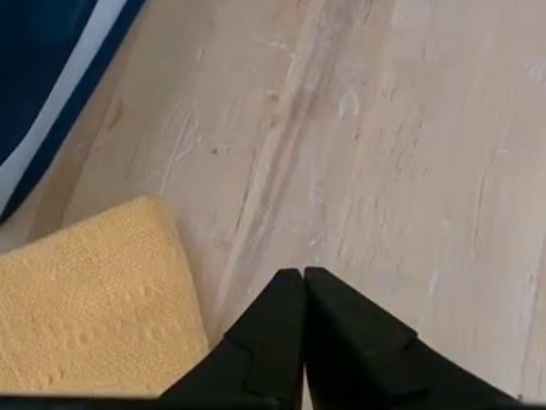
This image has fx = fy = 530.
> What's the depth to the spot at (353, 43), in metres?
0.275
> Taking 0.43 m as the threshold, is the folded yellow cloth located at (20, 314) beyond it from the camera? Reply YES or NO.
NO
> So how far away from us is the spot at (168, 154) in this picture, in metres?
0.267
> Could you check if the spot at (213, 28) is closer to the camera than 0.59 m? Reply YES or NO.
YES
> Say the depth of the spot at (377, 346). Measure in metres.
0.071
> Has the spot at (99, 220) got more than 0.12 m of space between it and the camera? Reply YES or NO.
YES
